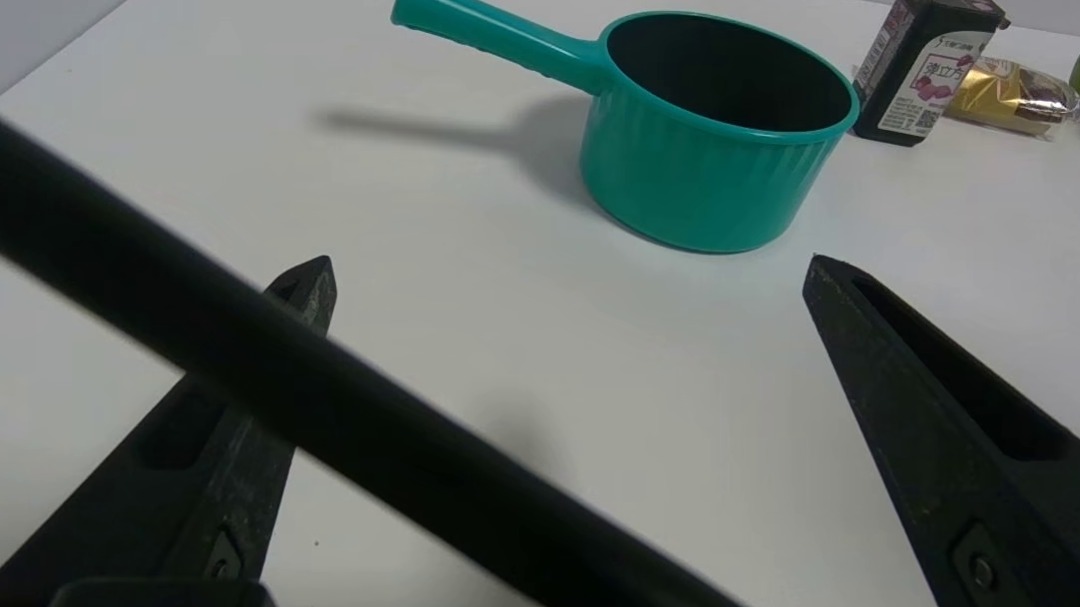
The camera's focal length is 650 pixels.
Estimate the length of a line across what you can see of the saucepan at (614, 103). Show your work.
Real span ≈ 9.0 cm
Edge pixels: (591, 197), (637, 13)
Span in the image = √((637 − 591)² + (197 − 13)²) = 190 px
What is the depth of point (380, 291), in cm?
24.0
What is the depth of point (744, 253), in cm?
28.6
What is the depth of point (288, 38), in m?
0.377
